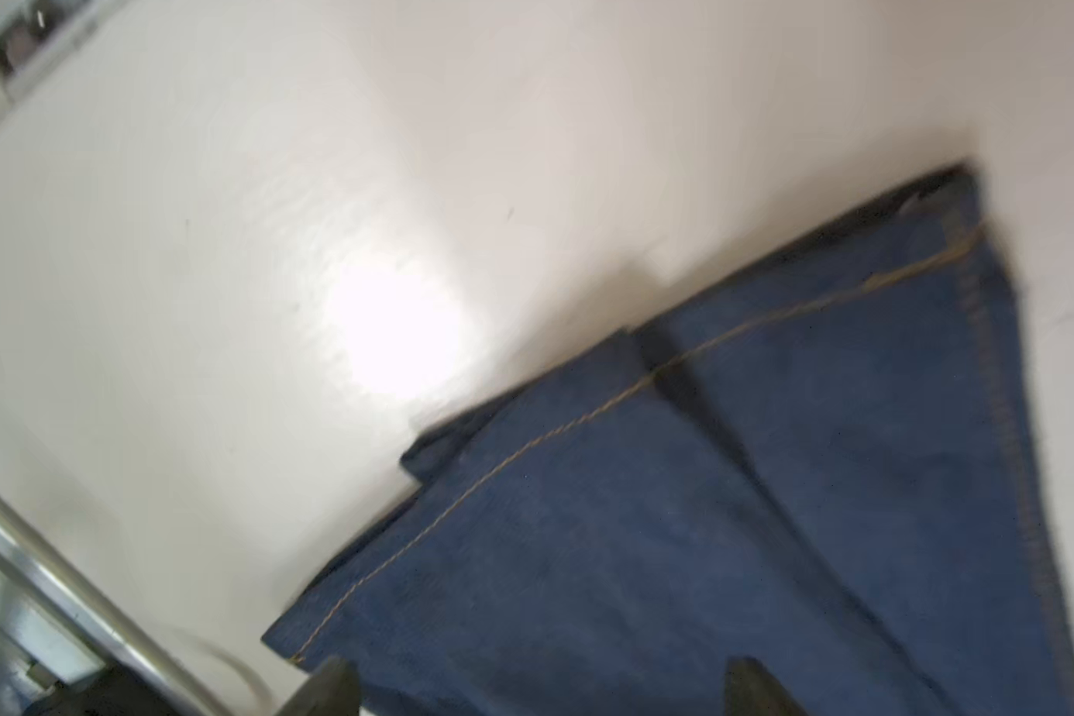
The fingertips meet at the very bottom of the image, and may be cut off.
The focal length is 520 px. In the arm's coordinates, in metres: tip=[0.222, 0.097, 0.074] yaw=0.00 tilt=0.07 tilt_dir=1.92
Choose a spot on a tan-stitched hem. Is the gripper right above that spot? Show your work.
Tan-stitched hem: pixel (651, 380)
Spot straight below the gripper: (543, 475)
Error right in the picture: about 0.029 m
Error up in the picture: about 0.031 m
Picture right, in the arm's axes = (cos(yaw), sin(yaw)) = (cos(0.00), sin(0.00)) = (1.000, 0.000)
Picture up, in the arm's axes = (-sin(yaw), cos(yaw)) = (0.000, 1.000)
Move = error right * picture right + error up * picture up = 0.029 * (1.000, 0.000) + 0.031 * (0.000, 1.000) = (0.029, 0.031) m
Goal = tip + move = (0.222, 0.097) + (0.029, 0.031) = (0.251, 0.128) m
Length of the move = sqrt(0.029^2 + 0.031^2) = 0.042 m
Lined up (within 0.02 m)? 0.042 >= 0.02, so no
